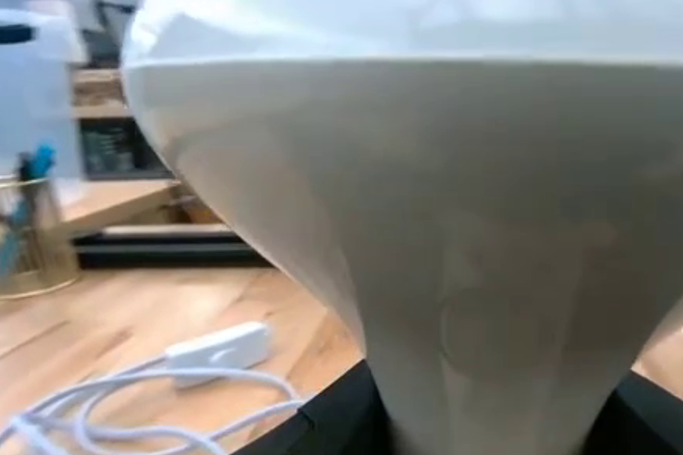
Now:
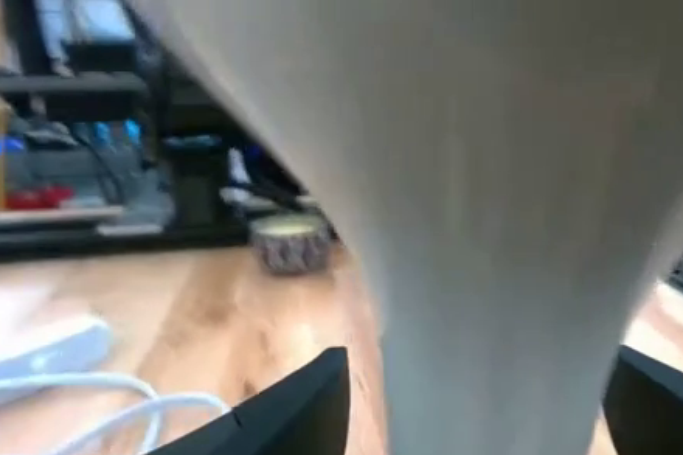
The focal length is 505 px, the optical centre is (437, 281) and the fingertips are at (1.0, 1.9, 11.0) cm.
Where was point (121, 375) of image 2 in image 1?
[272, 376]
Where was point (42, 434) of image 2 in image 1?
[213, 416]
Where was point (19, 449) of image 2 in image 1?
[194, 426]
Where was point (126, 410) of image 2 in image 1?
[272, 406]
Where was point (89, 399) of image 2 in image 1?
[249, 393]
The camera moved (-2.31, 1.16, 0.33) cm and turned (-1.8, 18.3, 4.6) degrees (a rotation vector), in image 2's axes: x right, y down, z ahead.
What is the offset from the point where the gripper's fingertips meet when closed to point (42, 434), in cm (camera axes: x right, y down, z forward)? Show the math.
In image 1: (213, 416)
Lens distortion: small
With the camera's turn undone = (213, 416) rotated by (1.8, -18.3, -4.6) degrees = (-2, 456)
Disparity in x = -2 - 42 = -44 px
Pixels from centre = -2 - 437 = -439 px
Depth = (focal length · move right - pixels from centre · move ahead) / disparity = (505 · (-2.31) - (-439) · 0.33) / (-44) = (-1166.55 - (-144.87)) / (-44) = -1021.68 / (-44) = 23.2 cm
Right of the camera ≈ -18.4 cm
Down from the camera ≈ 7.1 cm
Offset = (right, down, depth) - fingertips = (-18.4, 7.1, 23.2) - (1.0, 1.9, 11.0) = (-19.4, 5.2, 12.2) cm
If I closed now, would that point be between the fingertips? no
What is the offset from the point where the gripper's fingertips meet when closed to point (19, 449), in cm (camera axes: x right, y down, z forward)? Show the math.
In image 1: (194, 426)
Lens distortion: small
With the camera's turn undone = (194, 426) rotated by (1.8, -18.3, -4.6) degrees = (-29, 473)
Disparity in x = -29 - 19 = -48 px
Pixels from centre = -29 - 437 = -466 px
Depth = (focal length · move right - pixels from centre · move ahead) / disparity = (505 · (-2.31) - (-466) · 0.33) / (-48) = (-1166.55 - (-153.78)) / (-48) = -1012.77 / (-48) = 21.1 cm
Right of the camera ≈ -17.7 cm
Down from the camera ≈ 7.2 cm
Offset = (right, down, depth) - fingertips = (-17.7, 7.2, 21.1) - (1.0, 1.9, 11.0) = (-18.7, 5.3, 10.1) cm
If I closed now, would that point be between the fingertips? no
